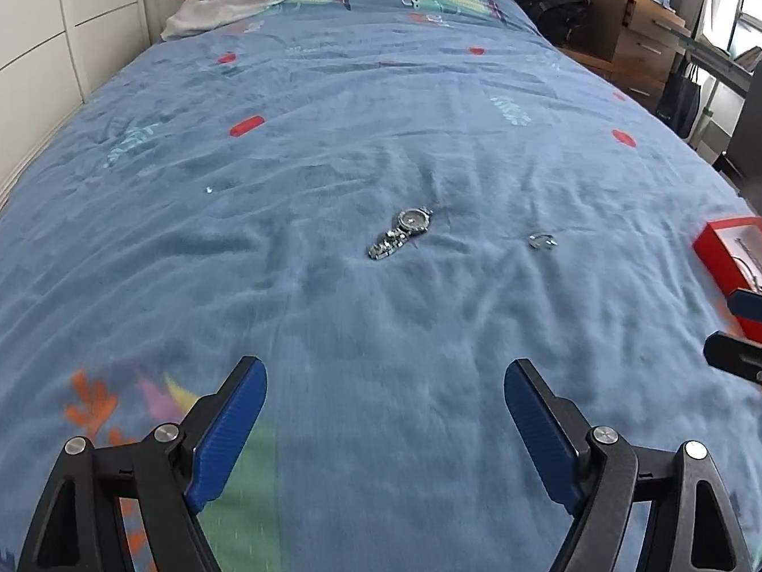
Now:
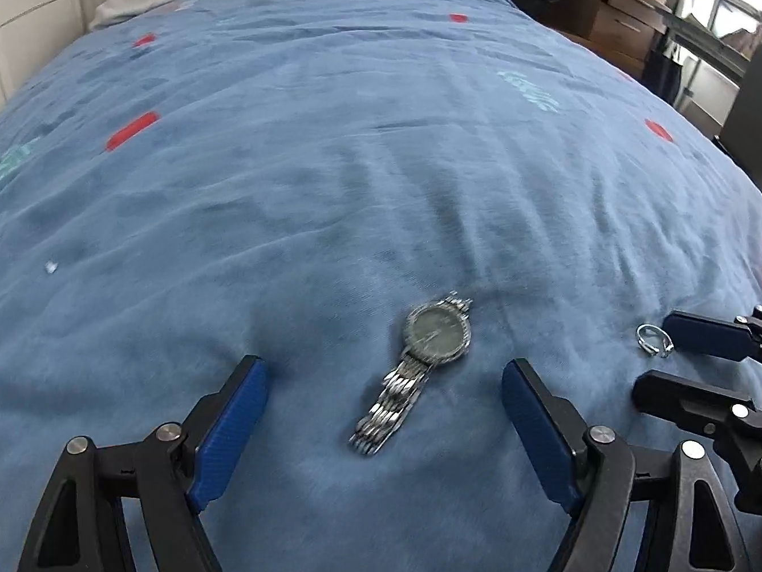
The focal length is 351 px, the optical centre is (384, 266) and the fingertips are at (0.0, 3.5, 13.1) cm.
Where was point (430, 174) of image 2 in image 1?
[421, 158]
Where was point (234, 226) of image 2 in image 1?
[321, 175]
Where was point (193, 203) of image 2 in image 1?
[297, 165]
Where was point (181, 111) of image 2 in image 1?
[280, 118]
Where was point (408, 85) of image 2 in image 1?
[420, 109]
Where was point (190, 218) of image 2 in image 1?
[296, 172]
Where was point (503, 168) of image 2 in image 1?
[465, 156]
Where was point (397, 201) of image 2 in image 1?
[402, 168]
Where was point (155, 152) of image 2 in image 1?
[269, 139]
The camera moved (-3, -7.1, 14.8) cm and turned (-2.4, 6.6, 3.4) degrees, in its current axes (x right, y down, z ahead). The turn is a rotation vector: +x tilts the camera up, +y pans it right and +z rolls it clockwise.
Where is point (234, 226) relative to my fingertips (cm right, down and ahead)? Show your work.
Match in image 1: (321, 175)
Lens distortion: small
Corrected for the turn = (321, 175) rotated by (2.4, -6.6, -3.4) degrees = (271, 162)
Parallax in y = 162 - 226 = -64 px
Pixels from centre = 162 - 266 = -104 px
Depth = (focal length * move down - pixels from centre * move ahead) / parallax = (351 * (-7.1) - (-104) * 14.8) / (-64) = (-2492.1 - (-1539.2)) / (-64) = -952.9 / (-64) = 14.9 cm
Right of the camera ~ -6.8 cm
Down from the camera ~ -1.8 cm
Offset = (right, down, depth) - fingertips = (-6.8, -1.8, 14.9) - (0.0, 3.5, 13.1) = (-6.8, -5.3, 1.8) cm
Would closing now pinch that exact spot? no
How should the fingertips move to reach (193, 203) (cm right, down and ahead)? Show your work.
Match in image 1: (297, 165)
Lens distortion: too large to triangulate
Depth ~ 14.7 cm
Right of the camera ~ -9.0 cm
Down from the camera ~ -3.0 cm
Offset = (right, down, depth) - fingertips = (-9.0, -3.0, 14.7) - (0.0, 3.5, 13.1) = (-9.0, -6.5, 1.6) cm
Would closing now pinch that exact spot? no
